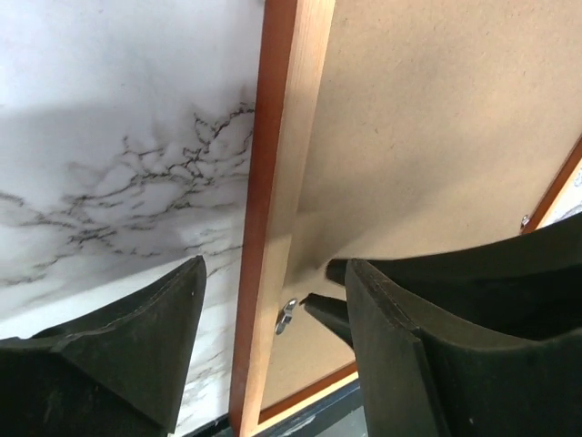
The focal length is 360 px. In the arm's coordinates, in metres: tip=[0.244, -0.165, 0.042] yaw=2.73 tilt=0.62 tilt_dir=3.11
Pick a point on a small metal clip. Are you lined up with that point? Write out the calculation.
Small metal clip: pixel (284, 319)
Going straight down, the gripper lands at: (265, 253)
Error right in the image: about 0.013 m
Error up in the image: about -0.065 m
Image right, in the arm's axes = (cos(yaw), sin(yaw)) = (cos(2.73), sin(2.73)) = (-0.916, 0.400)
Image up, in the arm's axes = (-sin(yaw), cos(yaw)) = (-0.400, -0.916)
Move = error right * image right + error up * image up = 0.013 * (-0.916, 0.400) + (-0.065) * (-0.400, -0.916) = (0.014, 0.065) m
New position = tip + move = (0.244, -0.165) + (0.014, 0.065) = (0.258, -0.100) m
Length of the move = sqrt(0.014^2 + 0.065^2) = 0.066 m
Lined up (within 0.02 m)? 0.066 >= 0.02, so no
